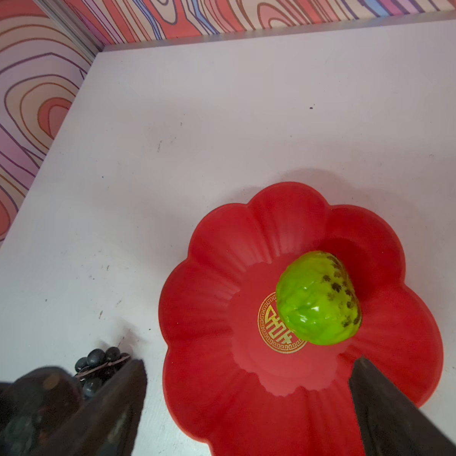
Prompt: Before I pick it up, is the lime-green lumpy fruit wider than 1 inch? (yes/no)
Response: Yes

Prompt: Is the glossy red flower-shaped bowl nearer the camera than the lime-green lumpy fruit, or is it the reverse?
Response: Should be the lime-green lumpy fruit.

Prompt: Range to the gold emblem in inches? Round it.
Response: I'd estimate 11 inches.

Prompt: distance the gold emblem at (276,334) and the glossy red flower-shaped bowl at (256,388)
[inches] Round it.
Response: Looks like 2 inches.

